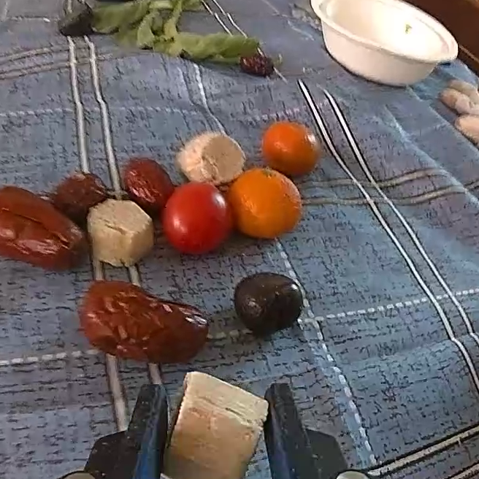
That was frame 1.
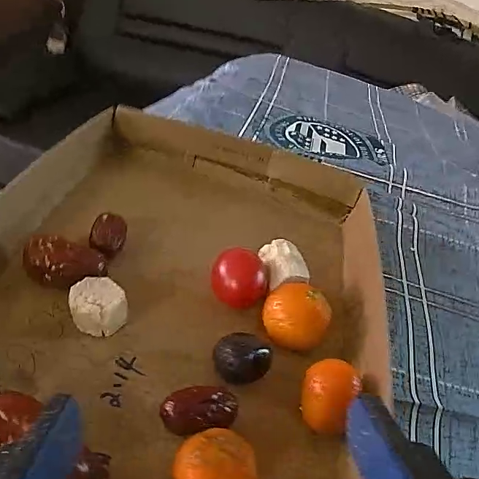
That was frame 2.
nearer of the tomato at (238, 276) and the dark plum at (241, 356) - The dark plum.
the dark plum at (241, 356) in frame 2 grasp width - 27 mm.
